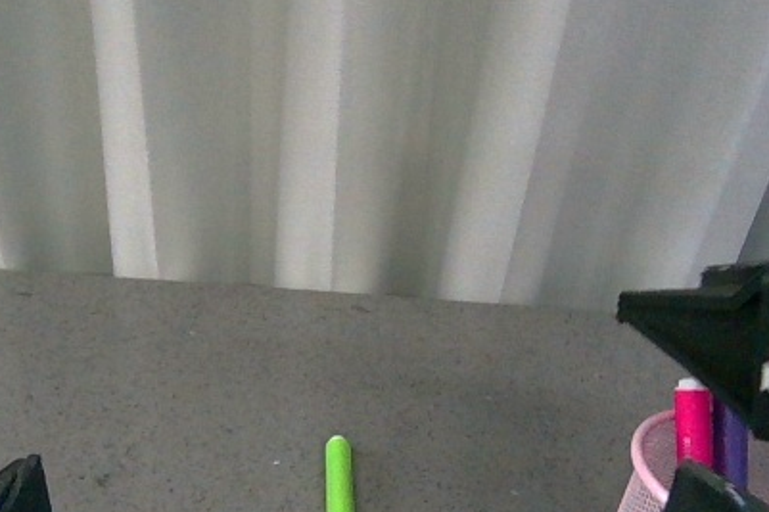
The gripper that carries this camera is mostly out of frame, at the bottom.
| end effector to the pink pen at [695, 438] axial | 18 centimetres |
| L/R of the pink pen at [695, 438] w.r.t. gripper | right |
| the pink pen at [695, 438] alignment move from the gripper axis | right 17 centimetres; down 14 centimetres |
